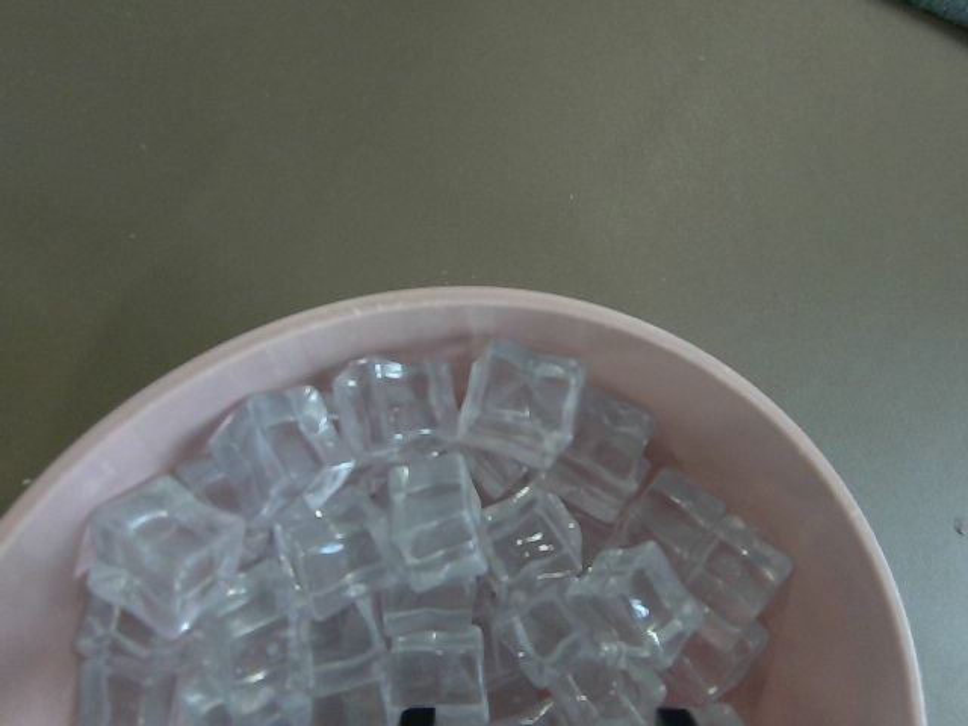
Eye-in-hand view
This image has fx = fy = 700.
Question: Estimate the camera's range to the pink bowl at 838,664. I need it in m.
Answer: Roughly 0.168 m.

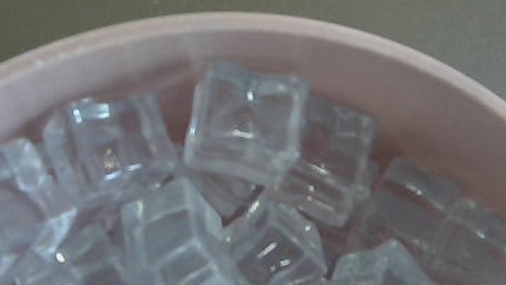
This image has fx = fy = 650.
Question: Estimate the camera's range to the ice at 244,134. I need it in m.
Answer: Roughly 0.152 m.

